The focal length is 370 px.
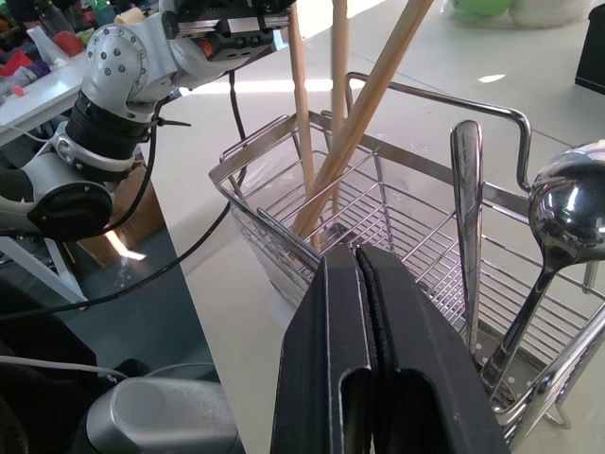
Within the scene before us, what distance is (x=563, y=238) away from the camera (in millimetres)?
143

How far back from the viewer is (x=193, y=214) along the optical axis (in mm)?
445

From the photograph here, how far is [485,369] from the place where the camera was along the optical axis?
7.23 inches

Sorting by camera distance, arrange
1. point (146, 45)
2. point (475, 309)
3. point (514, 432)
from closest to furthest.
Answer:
point (514, 432)
point (475, 309)
point (146, 45)

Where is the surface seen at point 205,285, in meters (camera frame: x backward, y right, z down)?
(-0.364, -0.092, 0.057)

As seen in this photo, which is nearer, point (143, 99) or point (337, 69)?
point (337, 69)

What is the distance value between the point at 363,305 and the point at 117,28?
29.1 cm

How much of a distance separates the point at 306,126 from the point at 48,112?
106.2 cm

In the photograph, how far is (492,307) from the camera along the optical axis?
26.9cm

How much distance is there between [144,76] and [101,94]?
1.48 inches

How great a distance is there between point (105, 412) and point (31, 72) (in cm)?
125.5

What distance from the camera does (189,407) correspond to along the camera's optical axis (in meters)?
0.444

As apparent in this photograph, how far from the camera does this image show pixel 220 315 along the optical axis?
0.336 meters

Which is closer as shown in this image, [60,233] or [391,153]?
[391,153]

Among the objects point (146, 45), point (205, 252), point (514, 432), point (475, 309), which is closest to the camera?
point (514, 432)

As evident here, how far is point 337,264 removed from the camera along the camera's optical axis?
79 millimetres

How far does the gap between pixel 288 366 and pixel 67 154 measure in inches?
12.40

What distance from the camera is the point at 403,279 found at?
0.245ft

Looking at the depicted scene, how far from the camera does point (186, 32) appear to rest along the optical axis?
0.208 m

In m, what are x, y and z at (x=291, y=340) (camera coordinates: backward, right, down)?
(-0.070, -0.002, 0.021)

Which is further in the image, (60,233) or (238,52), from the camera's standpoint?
(60,233)

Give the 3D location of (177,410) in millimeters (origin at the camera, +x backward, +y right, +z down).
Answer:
(-431, -143, 213)

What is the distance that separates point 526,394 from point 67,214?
1.088 ft
